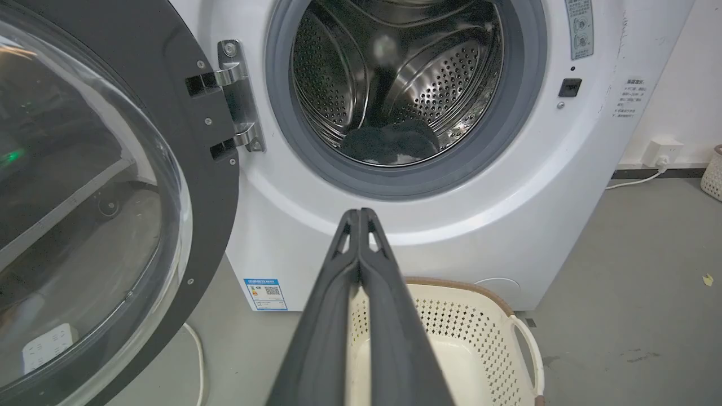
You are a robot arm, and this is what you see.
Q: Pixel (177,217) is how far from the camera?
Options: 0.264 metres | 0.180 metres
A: 0.264 metres
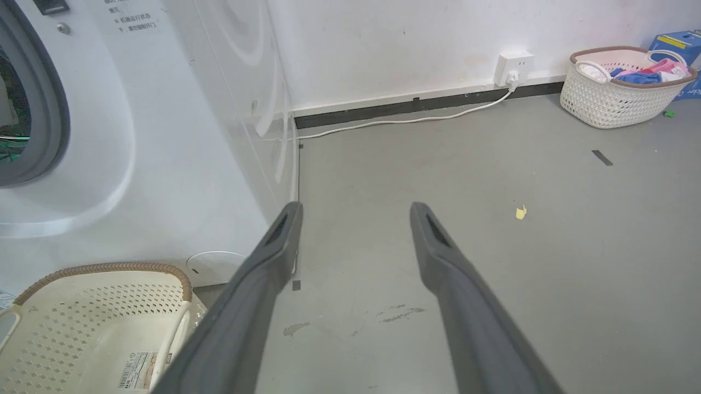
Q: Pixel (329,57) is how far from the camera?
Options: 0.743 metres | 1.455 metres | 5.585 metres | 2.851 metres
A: 0.743 metres
